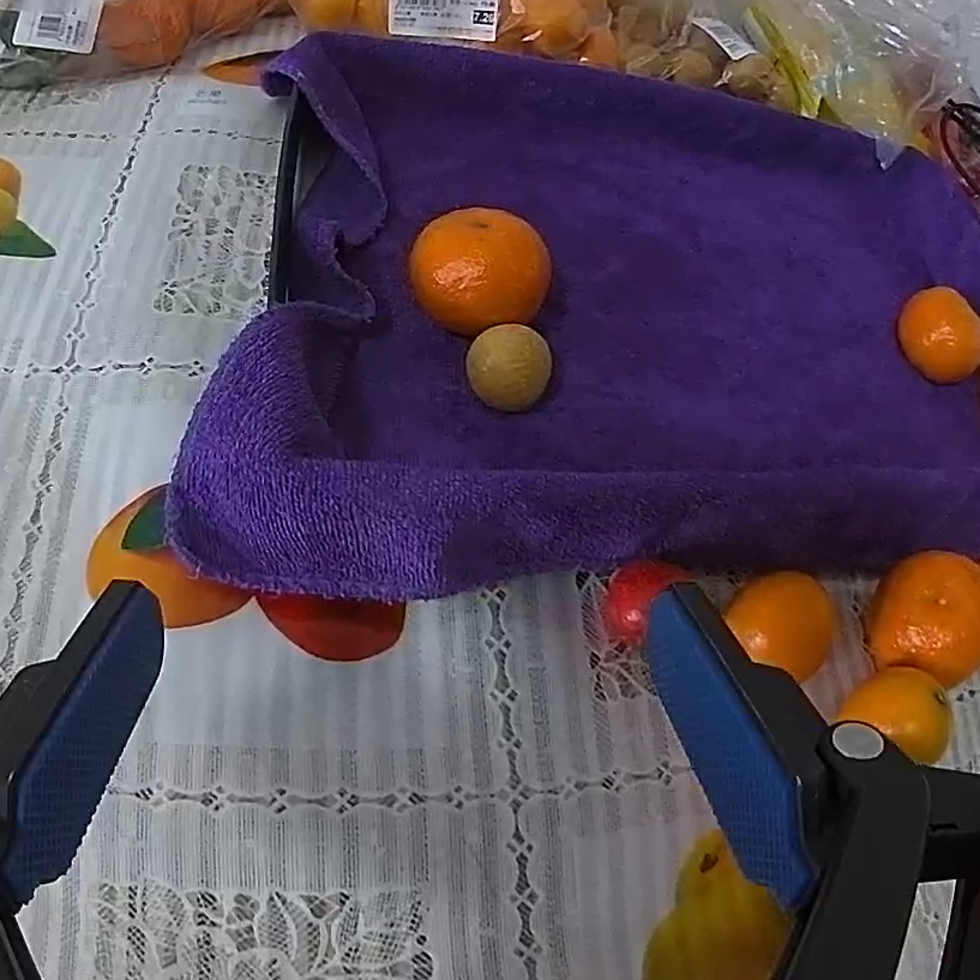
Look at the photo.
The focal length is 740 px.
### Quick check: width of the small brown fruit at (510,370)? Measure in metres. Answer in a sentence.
The real-world width of the small brown fruit at (510,370) is close to 0.025 m.

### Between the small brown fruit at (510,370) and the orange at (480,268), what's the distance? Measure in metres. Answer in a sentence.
The direct distance between the small brown fruit at (510,370) and the orange at (480,268) works out to 0.031 m.

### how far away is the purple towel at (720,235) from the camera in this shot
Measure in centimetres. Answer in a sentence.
Along the camera's viewing axis, the purple towel at (720,235) is 28.5 cm out.

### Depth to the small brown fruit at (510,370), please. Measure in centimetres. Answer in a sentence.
Looking through the camera, the small brown fruit at (510,370) is about 20.0 cm away.

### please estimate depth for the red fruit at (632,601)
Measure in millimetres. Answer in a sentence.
The red fruit at (632,601) has a depth from the camera of 170 mm.

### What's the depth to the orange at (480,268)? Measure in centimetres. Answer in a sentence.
Looking through the camera, the orange at (480,268) is about 20.8 cm away.

